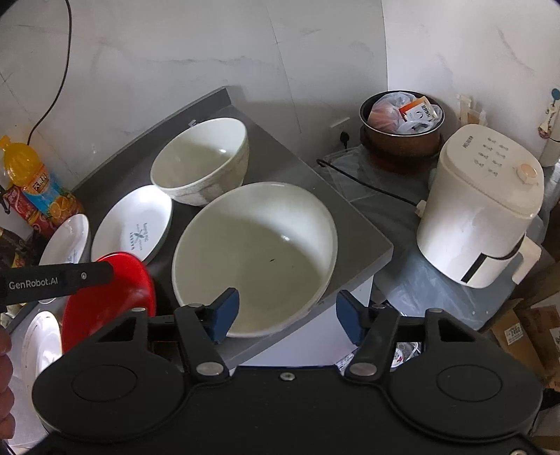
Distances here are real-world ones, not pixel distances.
direct distance the point at [302, 41]–the point at [245, 56] = 15.9 cm
depth of the point at [236, 278] = 26.8 cm
the point at [251, 278] observed depth = 27.1 cm
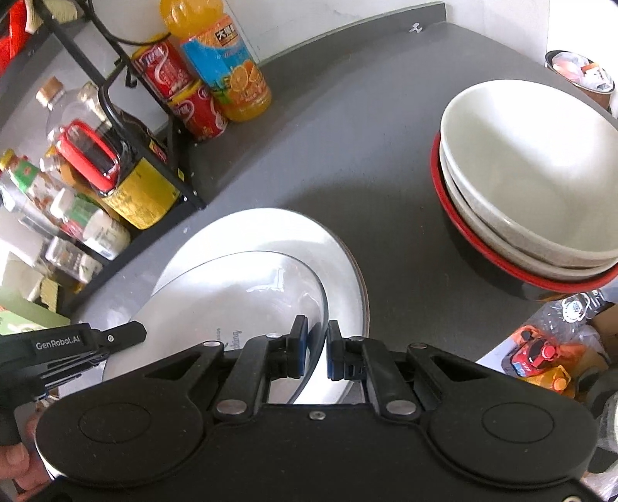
direct distance the point at [247, 154]–the point at [380, 456] = 37.8 cm
depth of the point at [233, 312] = 19.6 cm
the point at [544, 133] observed depth = 15.7 cm
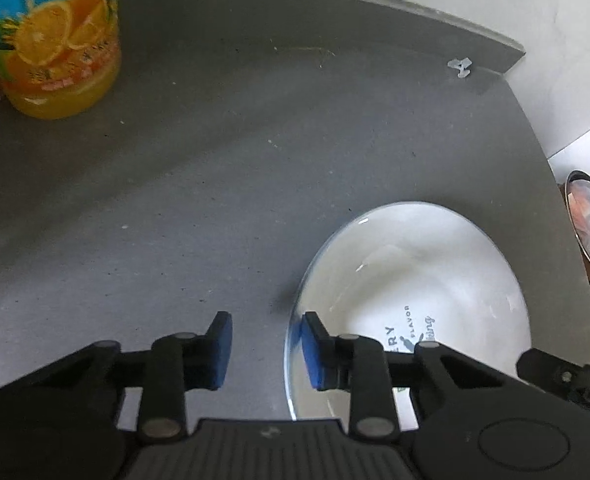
direct distance the point at [445, 70]–the point at [288, 186] = 23.4 cm
depth of the point at [86, 135] = 18.8 cm
the point at [288, 186] observed depth = 21.9 cm
